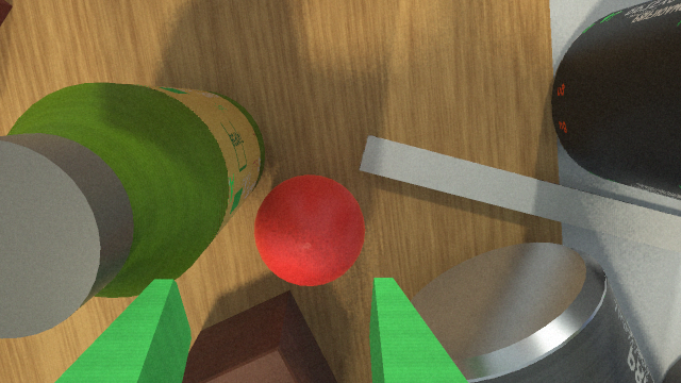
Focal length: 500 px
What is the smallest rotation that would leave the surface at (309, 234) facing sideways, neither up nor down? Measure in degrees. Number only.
81

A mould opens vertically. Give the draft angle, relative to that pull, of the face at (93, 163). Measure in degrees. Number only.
0

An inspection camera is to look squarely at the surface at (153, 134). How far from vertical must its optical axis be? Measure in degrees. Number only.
66

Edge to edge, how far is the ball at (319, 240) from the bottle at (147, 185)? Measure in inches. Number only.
0.2

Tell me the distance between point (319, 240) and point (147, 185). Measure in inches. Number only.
3.1

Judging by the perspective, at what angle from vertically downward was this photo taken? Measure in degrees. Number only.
10

